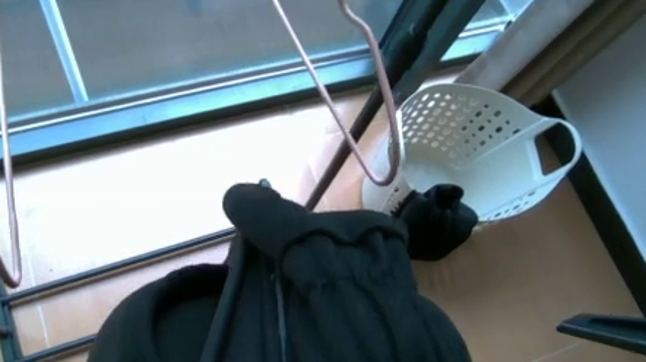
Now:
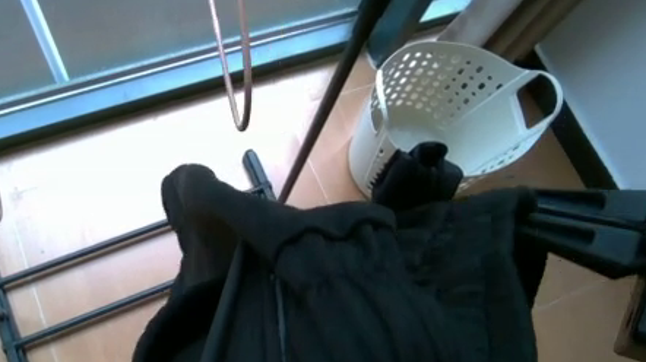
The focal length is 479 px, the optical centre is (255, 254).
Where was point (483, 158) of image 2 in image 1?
[497, 202]
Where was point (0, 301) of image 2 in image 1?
[5, 318]
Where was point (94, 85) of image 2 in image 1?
[114, 106]
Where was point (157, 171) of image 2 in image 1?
[170, 195]
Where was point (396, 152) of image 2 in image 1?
[412, 192]
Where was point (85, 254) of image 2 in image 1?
[94, 275]
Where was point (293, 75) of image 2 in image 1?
[310, 106]
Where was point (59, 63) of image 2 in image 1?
[79, 83]
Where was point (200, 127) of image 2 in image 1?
[218, 152]
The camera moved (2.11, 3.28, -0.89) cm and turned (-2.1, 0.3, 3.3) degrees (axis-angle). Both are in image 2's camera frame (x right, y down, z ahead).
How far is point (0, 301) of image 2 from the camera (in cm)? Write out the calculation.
In image 1: (5, 318)
Lens distortion: small
Without the rotation = (5, 318) rotated by (2.1, -0.3, -3.3) degrees = (7, 315)
Parallax in y = 315 - 301 = 14 px
Pixels from centre = 315 - 254 = 61 px
Depth = (focal length · move down - pixels from centre · move ahead) / parallax = (479 · 3.28 - 61 · (-0.89)) / 14 = (1571.12 - (-54.29)) / 14 = 1625.41 / 14 = 116.1 cm
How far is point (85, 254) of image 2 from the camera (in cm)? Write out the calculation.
In image 1: (94, 275)
Lens distortion: small
Without the rotation = (94, 275) rotated by (2.1, -0.3, -3.3) degrees = (92, 267)
Parallax in y = 267 - 254 = 13 px
Pixels from centre = 267 - 254 = 13 px
Depth = (focal length · move down - pixels from centre · move ahead) / parallax = (479 · 3.28 - 13 · (-0.89)) / 13 = (1571.12 - (-11.57)) / 13 = 1582.69 / 13 = 121.7 cm
